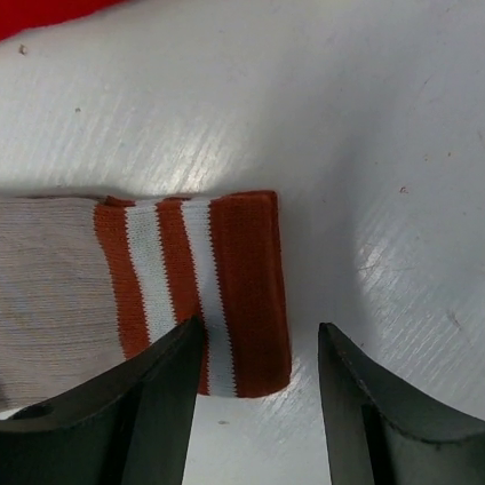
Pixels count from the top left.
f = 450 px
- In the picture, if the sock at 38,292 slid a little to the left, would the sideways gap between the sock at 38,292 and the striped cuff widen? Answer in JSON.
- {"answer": "yes"}
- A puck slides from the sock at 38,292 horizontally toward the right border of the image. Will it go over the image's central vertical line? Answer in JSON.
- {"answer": "yes"}
